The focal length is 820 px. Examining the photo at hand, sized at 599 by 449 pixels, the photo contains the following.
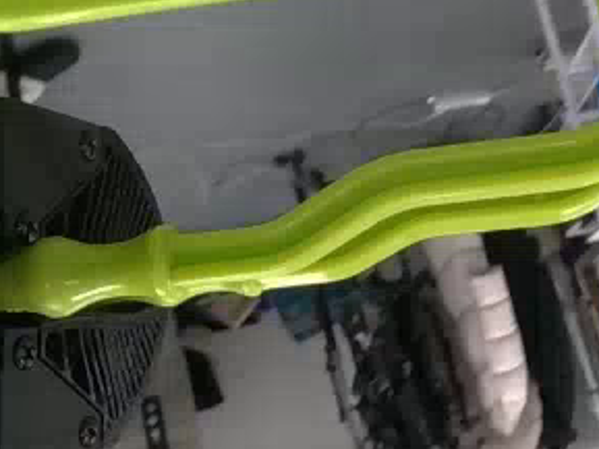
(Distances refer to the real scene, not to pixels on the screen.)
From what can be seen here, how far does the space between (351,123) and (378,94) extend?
0.25m

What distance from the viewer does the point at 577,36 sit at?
298.5cm

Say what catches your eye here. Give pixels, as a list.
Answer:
- handle [403, 189]

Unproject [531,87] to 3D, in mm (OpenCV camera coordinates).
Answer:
(971, -577, 3357)

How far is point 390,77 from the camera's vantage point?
3.07 meters

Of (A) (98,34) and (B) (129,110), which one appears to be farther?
(B) (129,110)

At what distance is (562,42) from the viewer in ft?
9.92

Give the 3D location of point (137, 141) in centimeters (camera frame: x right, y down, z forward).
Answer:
(-58.9, -30.4, 322.6)

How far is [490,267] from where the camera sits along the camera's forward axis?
322.8cm

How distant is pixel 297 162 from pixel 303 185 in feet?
0.38

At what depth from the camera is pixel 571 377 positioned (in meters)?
3.20

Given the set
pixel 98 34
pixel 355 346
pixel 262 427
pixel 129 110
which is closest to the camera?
pixel 98 34

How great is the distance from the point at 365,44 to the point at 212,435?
2.98 m

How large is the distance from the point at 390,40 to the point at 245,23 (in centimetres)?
51.9

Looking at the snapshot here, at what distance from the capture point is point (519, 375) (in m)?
3.18

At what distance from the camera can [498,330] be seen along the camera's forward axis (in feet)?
10.40

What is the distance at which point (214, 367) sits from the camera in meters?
5.10

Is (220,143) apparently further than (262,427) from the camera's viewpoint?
No
